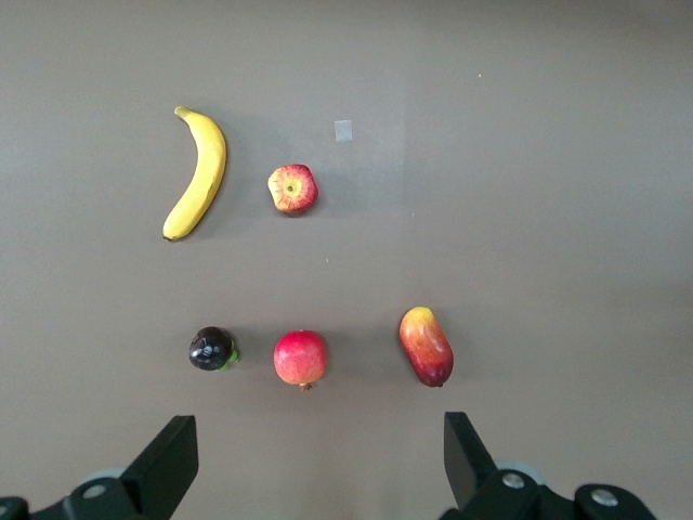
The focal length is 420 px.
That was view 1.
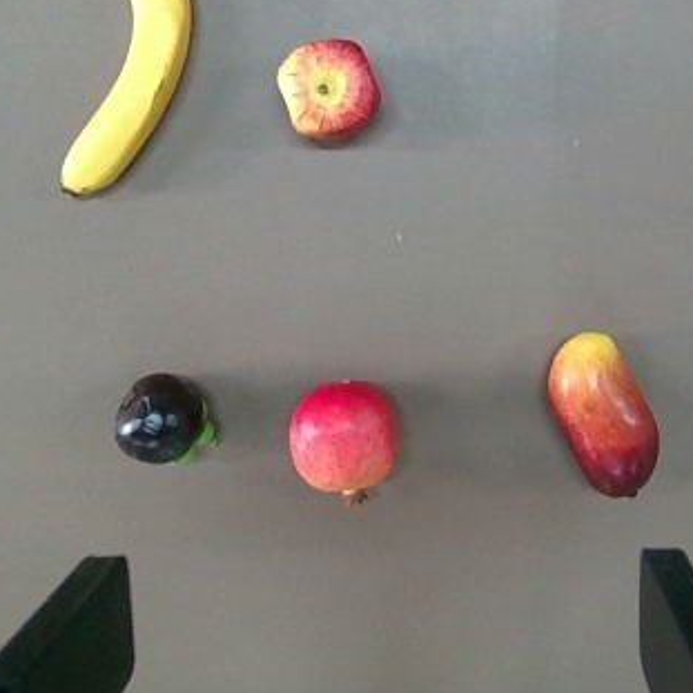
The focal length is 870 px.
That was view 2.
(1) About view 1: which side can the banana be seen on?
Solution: Left.
